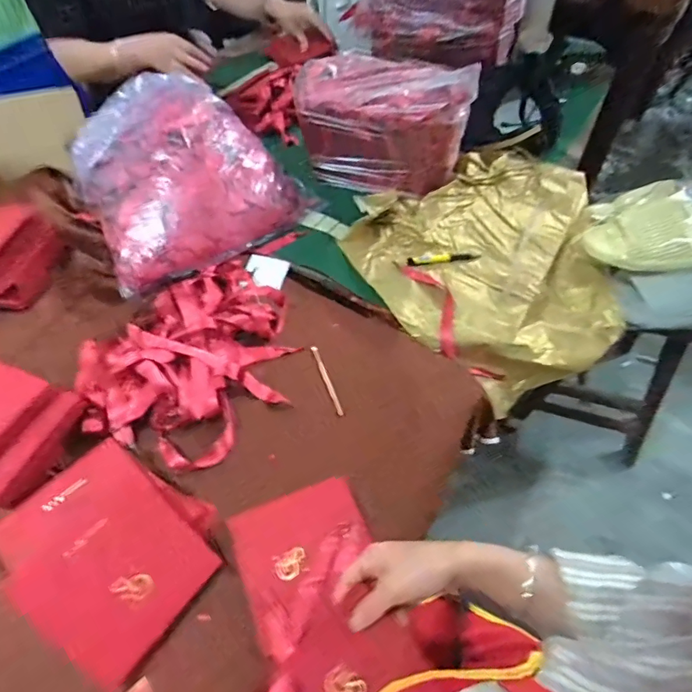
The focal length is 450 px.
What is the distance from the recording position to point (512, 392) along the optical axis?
2.436 feet

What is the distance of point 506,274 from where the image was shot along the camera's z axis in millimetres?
746

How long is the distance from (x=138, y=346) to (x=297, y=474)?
0.903 ft

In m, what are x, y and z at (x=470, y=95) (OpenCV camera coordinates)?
(0.190, -0.380, 0.691)

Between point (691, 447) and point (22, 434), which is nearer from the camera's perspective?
point (22, 434)

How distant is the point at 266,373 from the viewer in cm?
63.7

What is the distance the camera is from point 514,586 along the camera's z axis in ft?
1.31

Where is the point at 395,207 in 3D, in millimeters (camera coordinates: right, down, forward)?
(88, -247, 810)

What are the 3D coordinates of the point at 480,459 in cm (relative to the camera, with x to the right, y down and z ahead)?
(32.5, 27.3, 109.4)

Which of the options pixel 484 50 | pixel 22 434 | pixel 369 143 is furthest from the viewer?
pixel 484 50

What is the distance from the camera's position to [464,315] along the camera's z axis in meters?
0.72

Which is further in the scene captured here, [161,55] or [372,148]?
[161,55]

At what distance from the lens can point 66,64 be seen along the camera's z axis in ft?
3.64

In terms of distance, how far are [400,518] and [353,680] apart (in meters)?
0.18

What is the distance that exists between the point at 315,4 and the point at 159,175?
2.840 feet

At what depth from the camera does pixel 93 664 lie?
414 mm

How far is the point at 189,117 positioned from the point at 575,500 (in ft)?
3.81

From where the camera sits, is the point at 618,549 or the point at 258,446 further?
the point at 618,549

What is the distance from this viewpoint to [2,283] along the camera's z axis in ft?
2.33

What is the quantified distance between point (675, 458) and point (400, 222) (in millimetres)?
849

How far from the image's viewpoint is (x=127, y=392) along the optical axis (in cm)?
58.9

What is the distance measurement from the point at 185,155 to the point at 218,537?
22.21 inches

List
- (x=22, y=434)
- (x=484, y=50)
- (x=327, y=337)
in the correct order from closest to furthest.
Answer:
1. (x=22, y=434)
2. (x=327, y=337)
3. (x=484, y=50)
